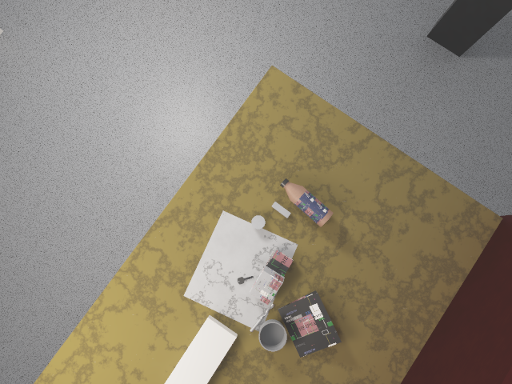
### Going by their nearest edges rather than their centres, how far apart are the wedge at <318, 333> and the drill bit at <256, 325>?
approximately 15 mm

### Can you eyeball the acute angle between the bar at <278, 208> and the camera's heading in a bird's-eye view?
approximately 50 deg

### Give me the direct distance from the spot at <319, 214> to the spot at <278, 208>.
approximately 134 mm

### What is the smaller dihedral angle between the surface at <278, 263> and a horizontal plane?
approximately 0 deg

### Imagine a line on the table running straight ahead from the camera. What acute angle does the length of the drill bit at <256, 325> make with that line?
approximately 45 deg

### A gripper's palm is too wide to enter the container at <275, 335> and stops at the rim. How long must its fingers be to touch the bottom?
approximately 40 mm

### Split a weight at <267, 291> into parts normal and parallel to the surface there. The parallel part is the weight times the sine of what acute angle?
approximately 22 deg

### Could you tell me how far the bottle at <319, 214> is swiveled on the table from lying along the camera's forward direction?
approximately 45 deg

